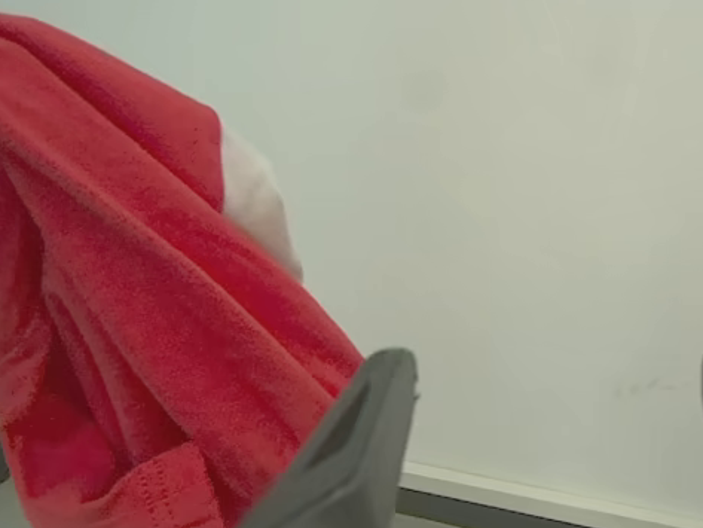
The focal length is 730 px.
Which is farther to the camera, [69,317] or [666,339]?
[666,339]

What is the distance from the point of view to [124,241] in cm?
23.1

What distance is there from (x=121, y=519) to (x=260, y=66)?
463 mm

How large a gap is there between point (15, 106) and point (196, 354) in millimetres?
79

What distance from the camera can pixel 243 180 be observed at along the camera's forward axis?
0.881 feet

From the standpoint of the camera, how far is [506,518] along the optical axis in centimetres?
69.2

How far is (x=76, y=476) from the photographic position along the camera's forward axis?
0.869 feet

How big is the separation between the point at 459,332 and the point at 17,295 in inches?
17.02

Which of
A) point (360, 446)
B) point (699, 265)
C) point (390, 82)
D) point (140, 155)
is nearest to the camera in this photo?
point (360, 446)

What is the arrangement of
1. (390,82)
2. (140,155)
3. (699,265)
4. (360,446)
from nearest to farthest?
1. (360,446)
2. (140,155)
3. (699,265)
4. (390,82)

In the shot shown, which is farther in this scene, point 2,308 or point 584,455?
point 584,455

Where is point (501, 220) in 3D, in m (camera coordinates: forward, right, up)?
(0.580, 0.117, 0.036)

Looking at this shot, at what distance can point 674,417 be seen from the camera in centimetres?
55.4

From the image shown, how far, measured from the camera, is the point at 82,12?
2.404 feet

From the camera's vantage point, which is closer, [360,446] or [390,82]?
[360,446]

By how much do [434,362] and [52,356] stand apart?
437 mm

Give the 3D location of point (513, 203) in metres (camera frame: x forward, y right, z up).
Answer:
(0.568, 0.124, 0.049)

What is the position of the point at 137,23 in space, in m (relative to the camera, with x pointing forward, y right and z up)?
(0.705, -0.169, 0.197)

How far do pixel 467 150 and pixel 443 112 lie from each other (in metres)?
0.033

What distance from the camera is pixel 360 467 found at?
0.093 metres

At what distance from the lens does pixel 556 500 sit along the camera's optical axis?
647mm

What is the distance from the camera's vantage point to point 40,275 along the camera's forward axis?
257 millimetres

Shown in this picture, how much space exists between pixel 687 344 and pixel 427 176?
0.817ft
